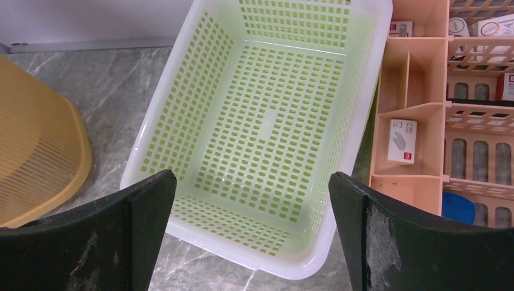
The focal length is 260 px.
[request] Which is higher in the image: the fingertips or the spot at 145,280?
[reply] the fingertips
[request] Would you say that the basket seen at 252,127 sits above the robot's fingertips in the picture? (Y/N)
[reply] Y
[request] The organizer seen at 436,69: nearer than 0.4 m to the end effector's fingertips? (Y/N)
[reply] Y
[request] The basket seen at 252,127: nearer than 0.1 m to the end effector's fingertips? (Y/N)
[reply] N
